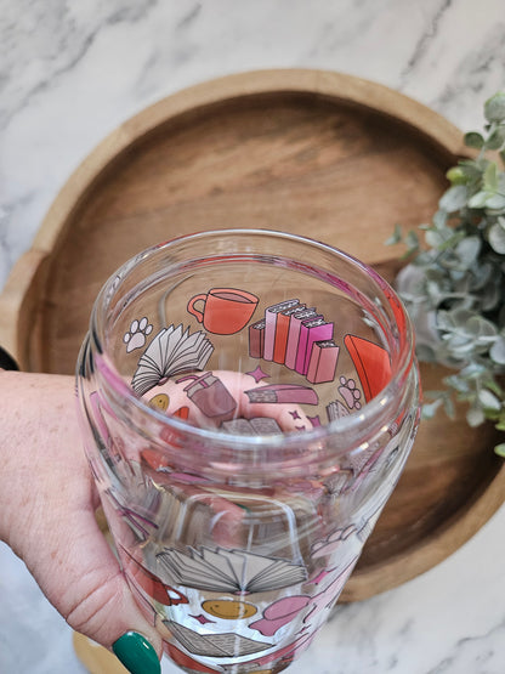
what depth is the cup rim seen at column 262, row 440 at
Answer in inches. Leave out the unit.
8.3
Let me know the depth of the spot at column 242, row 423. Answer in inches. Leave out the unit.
11.2
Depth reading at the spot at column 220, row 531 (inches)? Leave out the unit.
9.1
